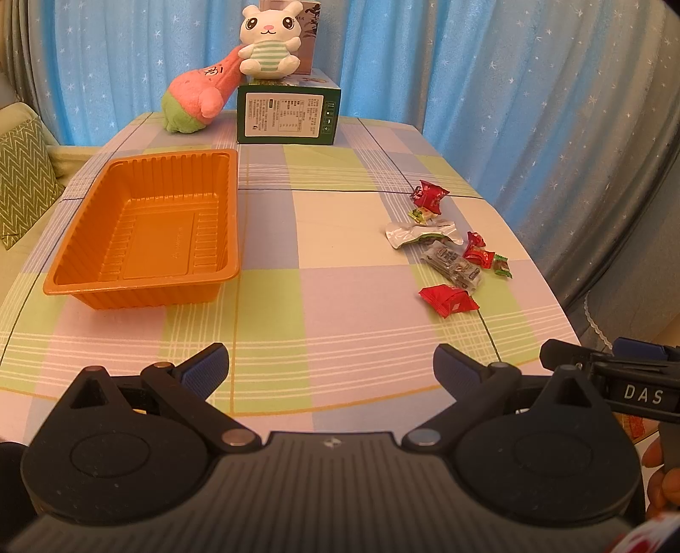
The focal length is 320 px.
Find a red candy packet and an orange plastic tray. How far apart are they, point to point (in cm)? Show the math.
Red candy packet: at (447, 300), depth ~ 34.7 cm
Orange plastic tray: at (152, 235), depth ~ 38.2 cm
Gap in the image plane ~ 38.5 cm
Depth gap = 38.2 - 34.7 = 3.5 cm
Straight-line distance = sqrt(gap in the image plane**2 + depth gap**2) = sqrt(38.5**2 + 3.5**2) = 38.7 cm
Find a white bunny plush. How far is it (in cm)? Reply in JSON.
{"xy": [270, 33], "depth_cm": 48.1}
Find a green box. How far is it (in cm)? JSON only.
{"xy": [296, 108], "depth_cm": 56.7}
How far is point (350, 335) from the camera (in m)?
0.327
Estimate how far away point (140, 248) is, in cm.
36.2
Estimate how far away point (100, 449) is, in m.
0.045
